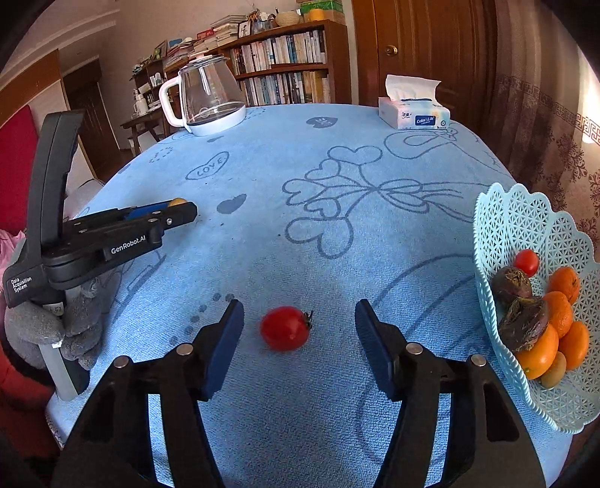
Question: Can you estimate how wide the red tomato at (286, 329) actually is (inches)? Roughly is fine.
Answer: About 1 in across.

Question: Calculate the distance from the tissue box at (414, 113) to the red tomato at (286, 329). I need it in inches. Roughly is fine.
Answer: Close to 16 in.

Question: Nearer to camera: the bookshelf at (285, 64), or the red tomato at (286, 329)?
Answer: The nearer one is the red tomato.

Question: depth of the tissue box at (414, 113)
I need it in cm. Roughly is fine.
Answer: Somewhere near 33 cm.

